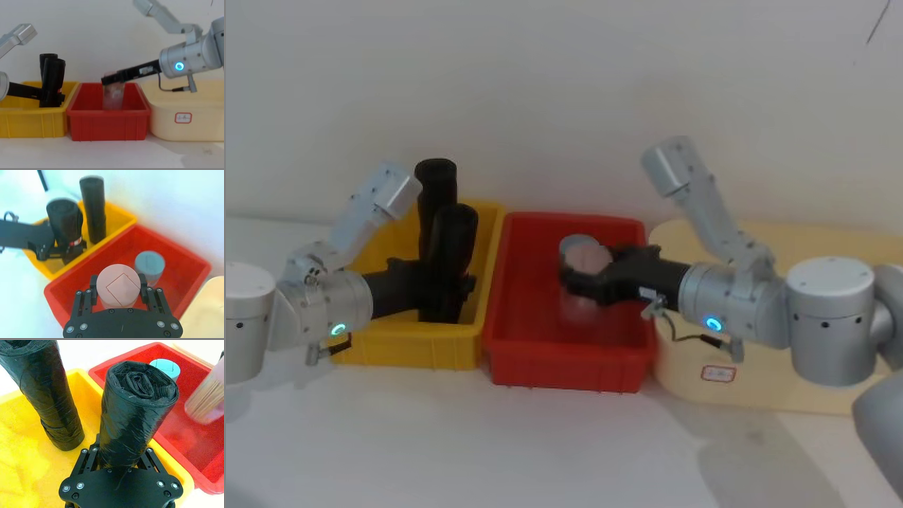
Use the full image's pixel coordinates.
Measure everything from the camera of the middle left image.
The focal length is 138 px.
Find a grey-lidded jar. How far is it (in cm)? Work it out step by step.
Position in the image: (149, 264)
Edge pixels: (136, 257), (161, 274)
Span in pixels = sqrt((161 - 136)^2 + (274 - 257)^2) = 30 px
Actual span: about 5.0 cm
Distance from the camera = focal length * actual span / span in pixels = 138 * 5.0 / 30 = 23.0 cm
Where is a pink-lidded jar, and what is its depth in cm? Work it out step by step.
Position in the image: (118, 287)
Edge pixels: (96, 286), (140, 284)
Span in pixels = sqrt((140 - 96)^2 + (286 - 284)^2) = 44 px
Actual span: about 4.9 cm
Distance from the camera = focal length * actual span / span in pixels = 138 * 4.9 / 44 = 15.4 cm
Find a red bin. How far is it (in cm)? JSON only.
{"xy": [181, 275], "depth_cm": 28.8}
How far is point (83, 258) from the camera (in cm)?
25.8
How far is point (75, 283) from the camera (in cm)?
26.1
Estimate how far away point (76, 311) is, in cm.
12.1
